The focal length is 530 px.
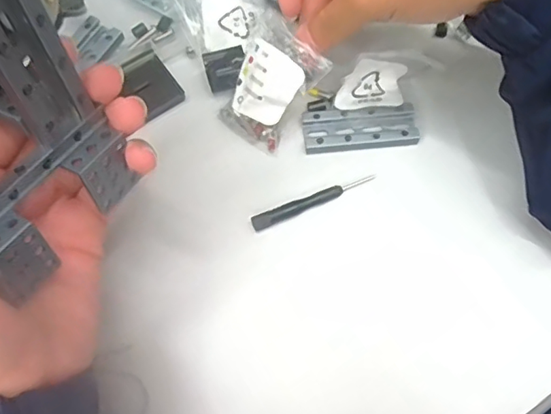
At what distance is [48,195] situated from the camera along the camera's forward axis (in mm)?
220

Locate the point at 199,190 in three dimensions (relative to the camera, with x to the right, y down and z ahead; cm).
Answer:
(-4.2, -0.9, 29.1)

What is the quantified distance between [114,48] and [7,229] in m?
0.174

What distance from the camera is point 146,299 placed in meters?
0.265

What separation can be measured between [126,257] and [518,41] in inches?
8.24

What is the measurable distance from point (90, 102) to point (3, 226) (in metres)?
0.055

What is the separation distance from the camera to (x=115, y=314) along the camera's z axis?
0.259m

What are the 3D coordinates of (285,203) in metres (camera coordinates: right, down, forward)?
(0.005, -0.002, 0.284)

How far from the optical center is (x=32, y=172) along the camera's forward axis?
0.188m

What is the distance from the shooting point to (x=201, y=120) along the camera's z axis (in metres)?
0.307

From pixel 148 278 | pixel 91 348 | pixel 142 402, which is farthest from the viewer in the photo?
pixel 148 278

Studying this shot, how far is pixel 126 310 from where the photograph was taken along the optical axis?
10.28 inches

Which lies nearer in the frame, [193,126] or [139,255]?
[139,255]

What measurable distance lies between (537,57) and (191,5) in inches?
7.78

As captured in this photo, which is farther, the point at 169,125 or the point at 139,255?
the point at 169,125

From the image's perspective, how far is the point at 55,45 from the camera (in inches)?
6.98

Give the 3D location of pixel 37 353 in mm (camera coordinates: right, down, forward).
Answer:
(-84, 52, 186)

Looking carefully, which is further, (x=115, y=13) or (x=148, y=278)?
(x=115, y=13)

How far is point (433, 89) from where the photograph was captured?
1.025ft

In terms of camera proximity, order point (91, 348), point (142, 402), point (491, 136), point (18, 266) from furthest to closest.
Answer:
1. point (491, 136)
2. point (142, 402)
3. point (91, 348)
4. point (18, 266)

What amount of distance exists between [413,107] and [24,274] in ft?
0.744

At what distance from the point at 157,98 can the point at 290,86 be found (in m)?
0.085

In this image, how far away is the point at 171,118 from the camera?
307mm
